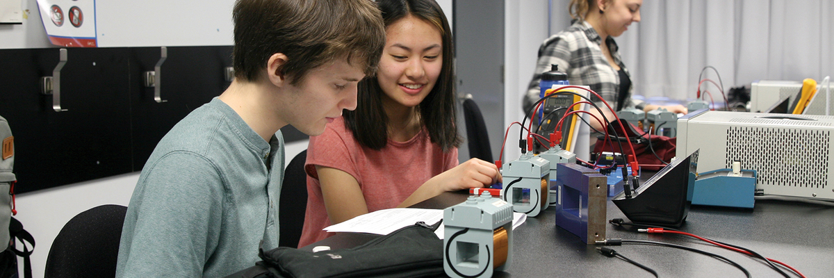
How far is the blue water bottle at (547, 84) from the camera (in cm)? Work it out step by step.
Opposite edges: (557, 64), (539, 122)
Actual size ≈ 17.3 cm
Apparent size = √((557 - 539)² + (122 - 64)²) = 61 px
Focal length ≈ 600 px
Distance = focal length × actual size / apparent size = 600 × 17.3 / 61 = 170.2 cm
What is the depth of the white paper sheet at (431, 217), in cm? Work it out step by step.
Opposite edges: (323, 229), (525, 215)
Actual size ≈ 35.1 cm
Apparent size = √((525 - 323)² + (229 - 215)²) = 202 px
Distance = focal length × actual size / apparent size = 600 × 35.1 / 202 = 104.3 cm
